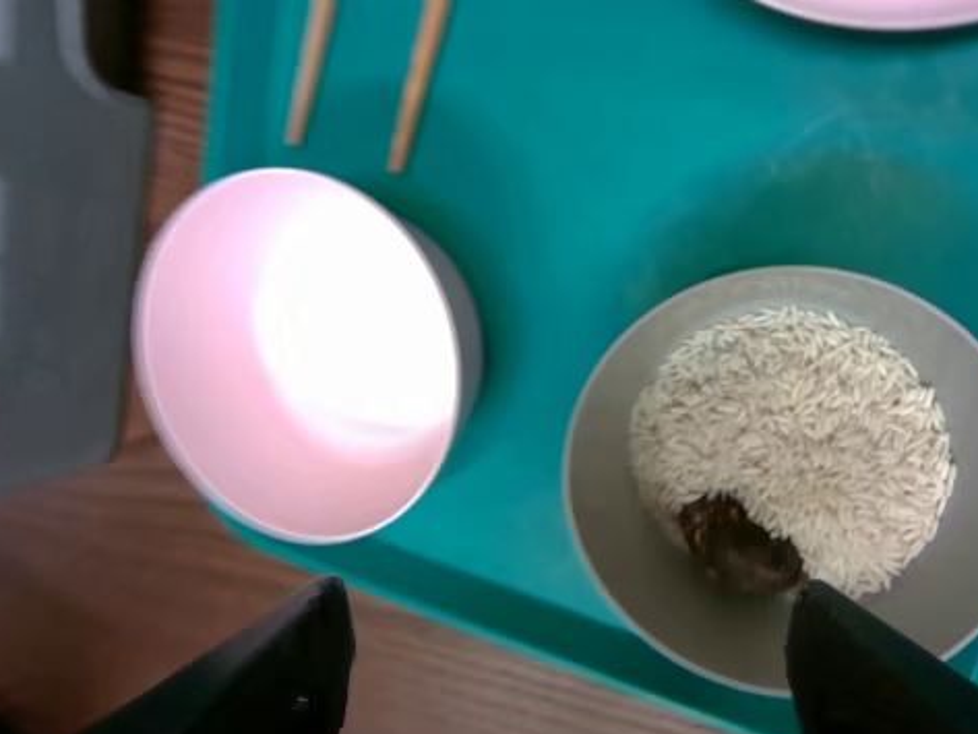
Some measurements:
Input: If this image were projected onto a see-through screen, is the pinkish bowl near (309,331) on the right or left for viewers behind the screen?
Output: right
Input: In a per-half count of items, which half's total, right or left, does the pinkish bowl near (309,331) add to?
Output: left
